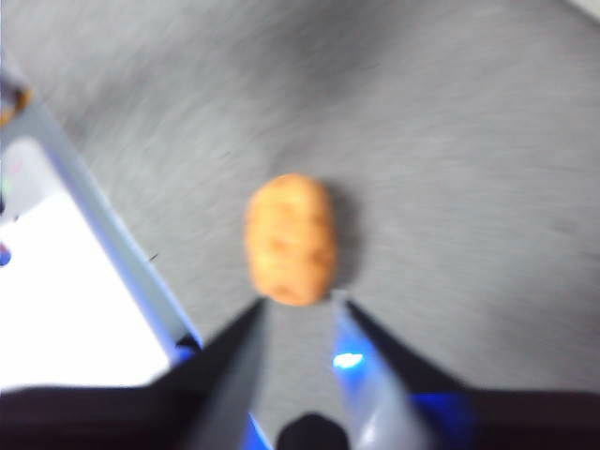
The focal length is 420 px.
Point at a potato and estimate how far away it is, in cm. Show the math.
Location: (291, 233)
Endpoints: (291, 173), (291, 304)
Apparent size = 304 - 173 = 131 px
Physical size ≈ 9.3 cm
Depth = focal length · physical size / apparent size = 420 · 9.3 / 131 = 29.8 cm
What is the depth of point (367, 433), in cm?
9.5
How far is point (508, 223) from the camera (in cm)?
29.8
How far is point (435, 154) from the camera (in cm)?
32.4
